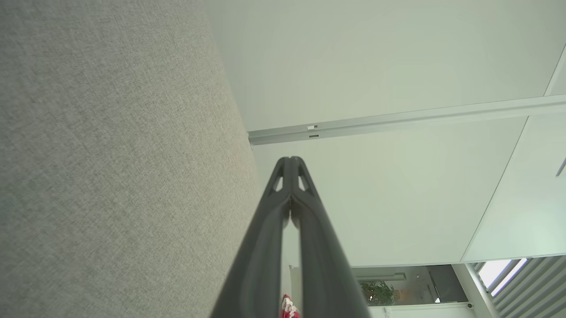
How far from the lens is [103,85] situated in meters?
0.14

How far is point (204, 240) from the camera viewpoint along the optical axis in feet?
0.75

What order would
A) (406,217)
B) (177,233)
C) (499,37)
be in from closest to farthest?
(177,233) < (499,37) < (406,217)

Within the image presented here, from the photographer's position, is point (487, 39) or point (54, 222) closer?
point (54, 222)

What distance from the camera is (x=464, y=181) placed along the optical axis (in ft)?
2.60

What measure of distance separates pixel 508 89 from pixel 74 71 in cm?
96.9

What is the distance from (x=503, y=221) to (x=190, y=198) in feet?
4.18

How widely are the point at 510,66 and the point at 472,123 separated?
18.3 cm

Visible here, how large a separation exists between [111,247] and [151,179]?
5.5 centimetres

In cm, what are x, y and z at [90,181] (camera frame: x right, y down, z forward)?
(-11.6, 1.9, 12.4)

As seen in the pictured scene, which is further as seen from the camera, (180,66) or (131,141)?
(180,66)

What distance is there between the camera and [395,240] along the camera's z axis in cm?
104.6

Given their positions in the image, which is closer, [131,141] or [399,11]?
[131,141]

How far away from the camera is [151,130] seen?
0.18m

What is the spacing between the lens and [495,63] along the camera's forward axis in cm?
58.0

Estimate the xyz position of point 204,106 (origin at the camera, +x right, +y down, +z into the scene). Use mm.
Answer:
(-98, -55, 265)

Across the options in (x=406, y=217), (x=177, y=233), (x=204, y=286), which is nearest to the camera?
(x=177, y=233)

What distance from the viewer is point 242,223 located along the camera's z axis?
0.33 metres

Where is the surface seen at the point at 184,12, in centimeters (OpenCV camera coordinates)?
(-11.7, -16.5, 24.9)

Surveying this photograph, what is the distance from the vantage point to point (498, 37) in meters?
0.54

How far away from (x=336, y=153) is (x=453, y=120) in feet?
1.26

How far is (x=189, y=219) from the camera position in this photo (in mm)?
209

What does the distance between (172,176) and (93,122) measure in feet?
0.26
